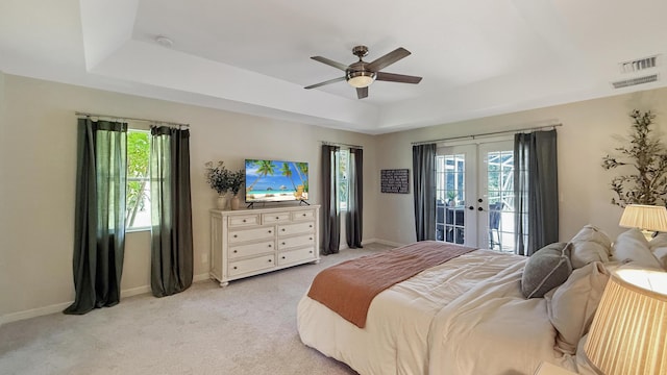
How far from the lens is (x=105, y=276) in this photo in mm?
3207

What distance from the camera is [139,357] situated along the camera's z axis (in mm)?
2289

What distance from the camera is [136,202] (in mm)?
3619

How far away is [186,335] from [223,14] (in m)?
2.84

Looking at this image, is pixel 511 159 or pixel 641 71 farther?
pixel 511 159

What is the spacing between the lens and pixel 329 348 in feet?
7.06

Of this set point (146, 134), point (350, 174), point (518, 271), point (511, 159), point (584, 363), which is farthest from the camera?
point (350, 174)

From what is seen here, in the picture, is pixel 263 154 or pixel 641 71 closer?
pixel 641 71

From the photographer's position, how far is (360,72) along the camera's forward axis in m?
2.67

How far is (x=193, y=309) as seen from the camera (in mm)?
3127

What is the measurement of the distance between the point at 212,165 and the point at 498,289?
12.2ft

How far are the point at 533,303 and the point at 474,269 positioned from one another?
735 millimetres

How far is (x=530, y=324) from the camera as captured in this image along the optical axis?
1.44 meters

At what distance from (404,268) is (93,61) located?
344cm

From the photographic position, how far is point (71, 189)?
3168mm

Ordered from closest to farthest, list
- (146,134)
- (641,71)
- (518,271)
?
(518,271)
(641,71)
(146,134)

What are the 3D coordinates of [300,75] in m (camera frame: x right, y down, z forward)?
(-0.43, -1.48, 3.81)

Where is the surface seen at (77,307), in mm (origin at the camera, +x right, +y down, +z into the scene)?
(-2710, 1275, 3053)

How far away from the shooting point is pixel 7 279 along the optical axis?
2.88 metres

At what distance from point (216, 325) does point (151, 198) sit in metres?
1.83

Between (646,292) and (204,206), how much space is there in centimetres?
426

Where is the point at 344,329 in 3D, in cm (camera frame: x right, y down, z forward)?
(8, 101, 205)

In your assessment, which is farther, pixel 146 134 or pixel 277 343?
pixel 146 134
